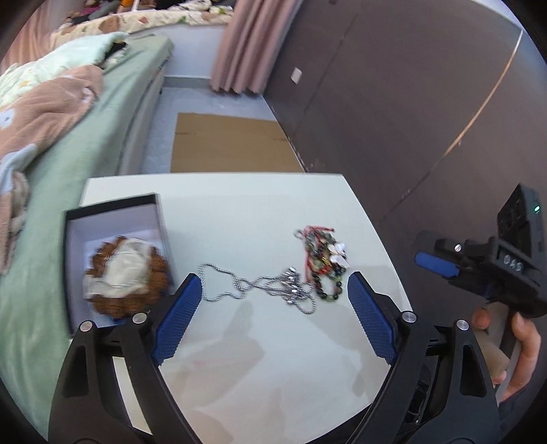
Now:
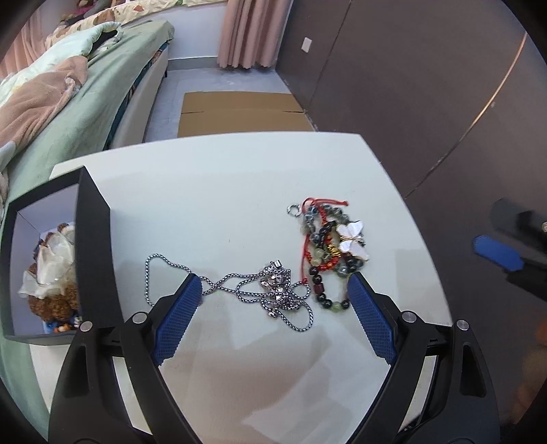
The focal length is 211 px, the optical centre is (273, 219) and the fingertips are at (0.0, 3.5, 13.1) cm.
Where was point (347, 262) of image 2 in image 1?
[335, 269]
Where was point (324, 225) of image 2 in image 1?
[320, 245]
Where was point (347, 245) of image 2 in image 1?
[334, 258]
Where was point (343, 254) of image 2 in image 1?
[332, 264]
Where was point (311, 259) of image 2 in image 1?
[312, 267]
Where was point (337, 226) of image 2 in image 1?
[327, 245]
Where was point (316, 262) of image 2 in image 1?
[316, 269]
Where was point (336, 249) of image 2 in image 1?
[328, 260]
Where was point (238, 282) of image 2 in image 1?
[267, 282]
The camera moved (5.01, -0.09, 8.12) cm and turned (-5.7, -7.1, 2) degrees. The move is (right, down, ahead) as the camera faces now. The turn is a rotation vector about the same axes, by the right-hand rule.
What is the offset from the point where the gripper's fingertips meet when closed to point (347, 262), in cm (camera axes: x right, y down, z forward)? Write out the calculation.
Same point in image 1: (335, 269)
Lens distortion: small
Without the rotation = (335, 269) rotated by (5.7, 7.1, -2) degrees = (365, 246)
Shift in x = 365 - 347 = 18 px
Pixels from centre = 365 - 273 = 92 px
Depth = (focal length * move right - pixels from centre * move ahead) / shift = (211 * 5.01 - 92 * 8.12) / 18 = (1057.11 - 747.04) / 18 = 310.07 / 18 = 17.2 cm
Right of the camera: about 6.4 cm
Down from the camera: about 3.8 cm
From the fingertips = (right, down, depth) - fingertips = (6.4, 3.8, 17.2) - (0.0, 3.5, 13.1) = (6.4, 0.3, 4.1) cm
Between the fingers? no
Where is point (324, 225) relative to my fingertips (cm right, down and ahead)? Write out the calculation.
Same point in image 1: (320, 245)
Lens distortion: small
Without the rotation = (320, 245) rotated by (5.7, 7.1, -2) degrees = (348, 222)
Shift in x = 348 - 324 = 24 px
Pixels from centre = 348 - 273 = 75 px
Depth = (focal length * move right - pixels from centre * move ahead) / shift = (211 * 5.01 - 75 * 8.12) / 24 = (1057.11 - 609) / 24 = 448.11 / 24 = 18.7 cm
Right of the camera: about 4.7 cm
Down from the camera: about 0.6 cm
From the fingertips = (right, down, depth) - fingertips = (4.7, 0.6, 18.7) - (0.0, 3.5, 13.1) = (4.7, -2.9, 5.6) cm
Between the fingers? no
